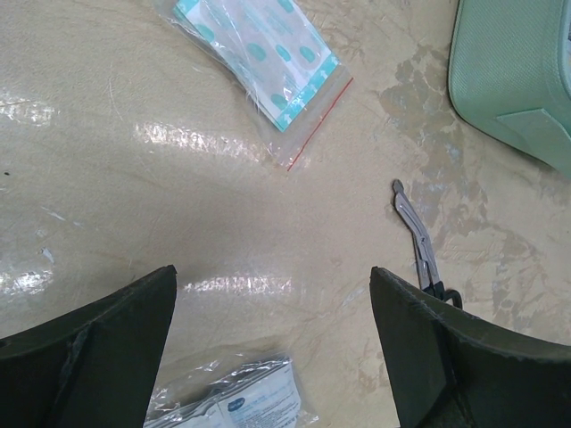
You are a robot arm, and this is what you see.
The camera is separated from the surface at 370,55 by 25 cm.
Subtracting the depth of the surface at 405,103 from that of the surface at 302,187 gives -4 cm.
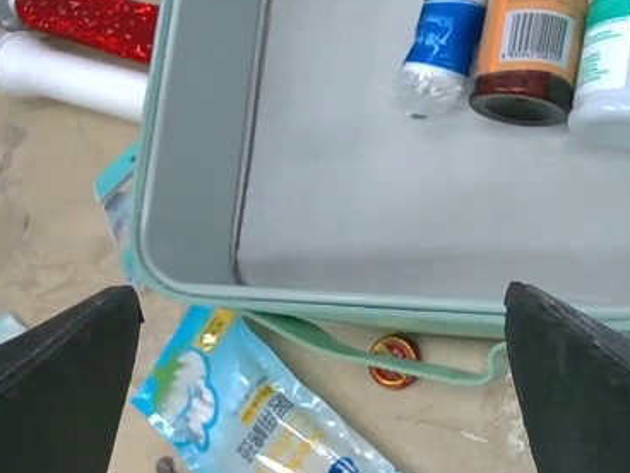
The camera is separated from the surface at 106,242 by 45 cm.
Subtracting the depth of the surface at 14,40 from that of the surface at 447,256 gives -16 cm.
